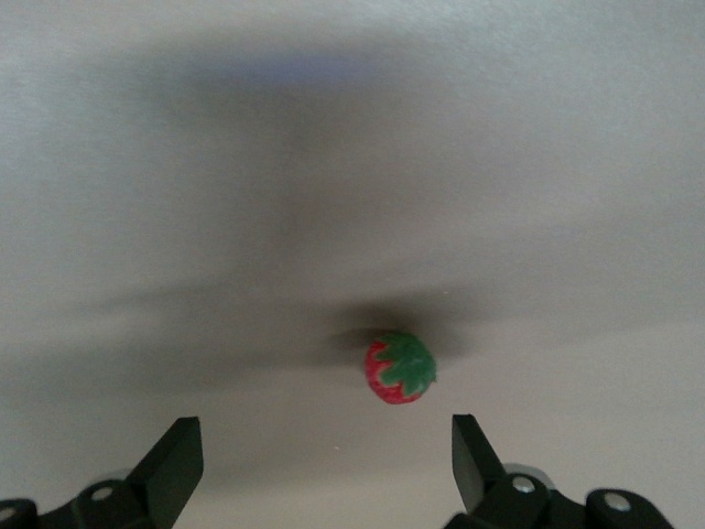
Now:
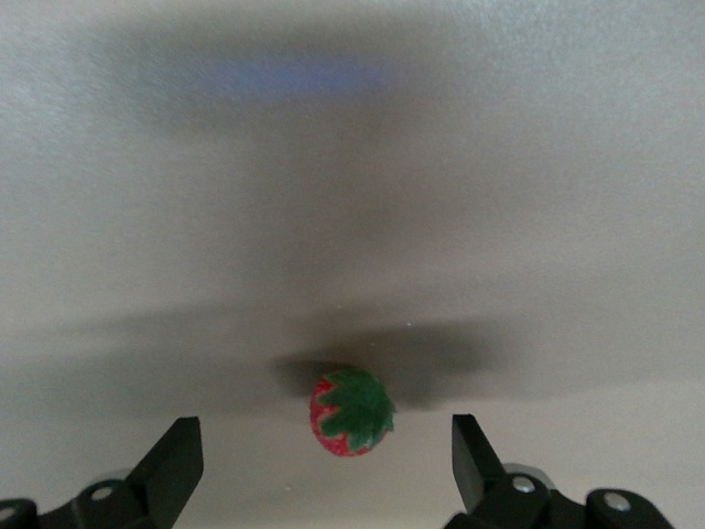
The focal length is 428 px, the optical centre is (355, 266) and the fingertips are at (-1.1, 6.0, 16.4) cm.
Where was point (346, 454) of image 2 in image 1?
[399, 400]
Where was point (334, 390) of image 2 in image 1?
[388, 348]
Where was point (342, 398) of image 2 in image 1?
[395, 354]
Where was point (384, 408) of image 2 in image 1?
[430, 361]
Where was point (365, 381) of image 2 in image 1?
[412, 341]
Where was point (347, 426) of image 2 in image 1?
[401, 376]
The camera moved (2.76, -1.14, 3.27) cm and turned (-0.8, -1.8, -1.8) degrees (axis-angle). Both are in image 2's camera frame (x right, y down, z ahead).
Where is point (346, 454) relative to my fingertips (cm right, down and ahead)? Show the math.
Same point in image 1: (399, 400)
Lens distortion: small
Corrected for the turn = (399, 400) rotated by (0.8, 1.8, 1.8) degrees = (408, 395)
Disparity in x = 408 − 346 = 62 px
Pixels from centre = 408 − 355 = 53 px
Depth = (focal length × move right − pixels from centre × move ahead) ÷ disparity = (428 × 2.76 − 53 × 3.27) ÷ 62 = (1181.28 − 173.31) ÷ 62 = 1007.97 ÷ 62 = 16.3 cm
Right of the camera = (x − centre x) × depth ÷ focal length = (346 − 355) × 16.3 ÷ 428 = -0.3 cm
Down from the camera = (y − centre y) × depth ÷ focal length = (454 − 266) × 16.3 ÷ 428 = 7.2 cm
From the fingertips = (right, down, depth) − fingertips = (-0.3, 7.2, 16.3) − (-1.1, 6.0, 16.4) = (0.8, 1.2, -0.1) cm
Between the fingers? maybe
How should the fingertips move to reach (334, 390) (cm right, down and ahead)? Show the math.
Same point in image 1: (388, 348)
Lens distortion: small
Corrected for the turn = (388, 348) rotated by (0.8, 1.8, 1.8) degrees = (399, 343)
Disparity in x = 399 − 334 = 65 px
Pixels from centre = 399 − 355 = 44 px
Depth = (focal length × move right − pixels from centre × move ahead) ÷ disparity = (428 × 2.76 − 44 × 3.27) ÷ 65 = (1181.28 − 143.88) ÷ 65 = 1037.4 ÷ 65 = 16.0 cm
Right of the camera = (x − centre x) × depth ÷ focal length = (334 − 355) × 16.0 ÷ 428 = -0.8 cm
Down from the camera = (y − centre y) × depth ÷ focal length = (390 − 266) × 16.0 ÷ 428 = 4.6 cm
From the fingertips = (right, down, depth) − fingertips = (-0.8, 4.6, 16.0) − (-1.1, 6.0, 16.4) = (0.3, -1.4, -0.4) cm
Between the fingers? maybe
